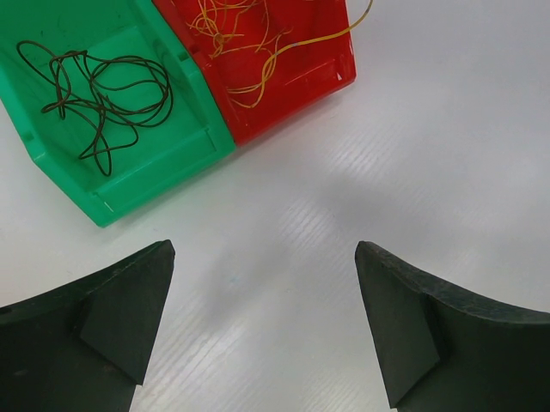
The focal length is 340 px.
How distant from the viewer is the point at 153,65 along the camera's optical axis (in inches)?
12.04

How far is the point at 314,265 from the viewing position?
277 millimetres

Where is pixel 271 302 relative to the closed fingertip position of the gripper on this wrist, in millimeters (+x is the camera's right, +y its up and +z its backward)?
(1, -57, -119)

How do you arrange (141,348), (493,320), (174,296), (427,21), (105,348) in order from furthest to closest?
1. (427,21)
2. (174,296)
3. (141,348)
4. (105,348)
5. (493,320)

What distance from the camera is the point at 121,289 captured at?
101mm

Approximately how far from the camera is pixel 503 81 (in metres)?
0.323

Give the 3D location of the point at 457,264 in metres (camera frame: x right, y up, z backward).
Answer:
(0.151, -0.045, -0.281)

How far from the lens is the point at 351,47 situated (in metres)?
0.268

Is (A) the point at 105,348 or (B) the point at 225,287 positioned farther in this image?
(B) the point at 225,287

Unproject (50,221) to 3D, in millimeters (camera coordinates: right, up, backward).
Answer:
(-189, -9, -277)

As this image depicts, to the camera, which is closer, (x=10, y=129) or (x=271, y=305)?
(x=271, y=305)

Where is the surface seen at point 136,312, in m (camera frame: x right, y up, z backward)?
(-0.047, -0.034, -0.111)

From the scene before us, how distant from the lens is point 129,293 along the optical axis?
4.19 inches

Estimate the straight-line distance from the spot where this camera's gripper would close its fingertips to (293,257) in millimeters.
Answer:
131

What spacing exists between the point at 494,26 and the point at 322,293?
0.320m

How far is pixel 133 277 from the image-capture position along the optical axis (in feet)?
0.359

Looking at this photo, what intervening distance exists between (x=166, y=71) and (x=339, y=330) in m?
0.262

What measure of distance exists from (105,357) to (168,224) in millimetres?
196

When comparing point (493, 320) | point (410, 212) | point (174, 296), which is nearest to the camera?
point (493, 320)

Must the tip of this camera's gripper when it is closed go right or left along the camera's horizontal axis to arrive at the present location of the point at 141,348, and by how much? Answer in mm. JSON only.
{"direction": "left", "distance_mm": 41}

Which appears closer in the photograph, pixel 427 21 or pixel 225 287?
pixel 225 287

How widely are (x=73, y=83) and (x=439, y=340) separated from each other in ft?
1.112

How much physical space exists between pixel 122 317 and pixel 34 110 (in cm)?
20.2

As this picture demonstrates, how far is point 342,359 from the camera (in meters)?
0.261

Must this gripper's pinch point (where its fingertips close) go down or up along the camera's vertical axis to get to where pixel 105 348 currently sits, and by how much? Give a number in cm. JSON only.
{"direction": "down", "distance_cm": 2.2}

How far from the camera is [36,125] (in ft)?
0.716

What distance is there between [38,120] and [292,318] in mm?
231
